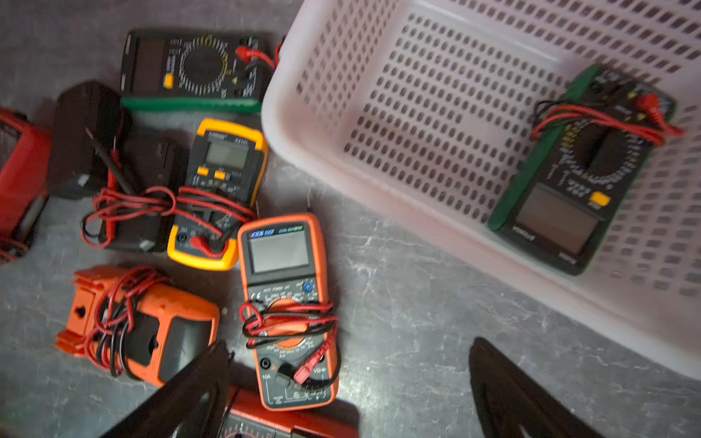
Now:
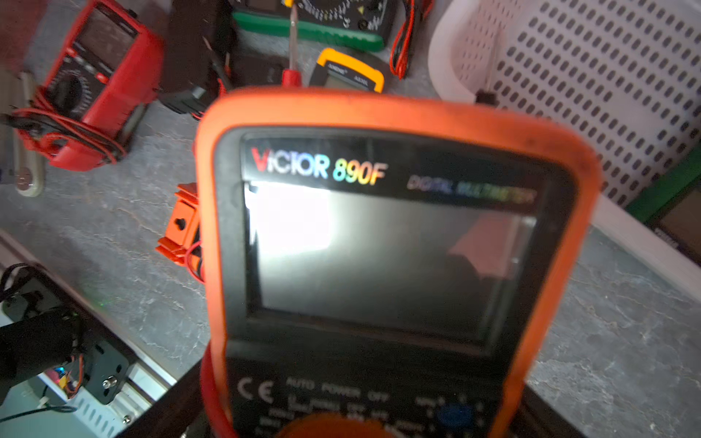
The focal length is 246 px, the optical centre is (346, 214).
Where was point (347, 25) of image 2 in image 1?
[224, 95]
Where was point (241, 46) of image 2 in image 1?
[138, 125]
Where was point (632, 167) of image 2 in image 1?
[493, 173]
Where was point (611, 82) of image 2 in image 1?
[458, 106]
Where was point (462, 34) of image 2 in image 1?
[293, 98]
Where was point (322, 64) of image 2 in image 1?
[202, 134]
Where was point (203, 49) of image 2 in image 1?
[85, 139]
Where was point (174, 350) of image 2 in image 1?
out of view
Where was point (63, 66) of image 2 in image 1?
out of view
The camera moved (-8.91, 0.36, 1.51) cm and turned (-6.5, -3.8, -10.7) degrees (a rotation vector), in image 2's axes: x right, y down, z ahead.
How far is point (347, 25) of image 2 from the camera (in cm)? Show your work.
In image 1: (224, 95)
Lens distortion: small, but non-square pixels can throw off triangulation
Estimated depth ~ 24.5 cm
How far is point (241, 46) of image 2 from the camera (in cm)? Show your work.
In image 1: (138, 125)
Lens distortion: small, but non-square pixels can throw off triangulation
Estimated depth ~ 28.8 cm
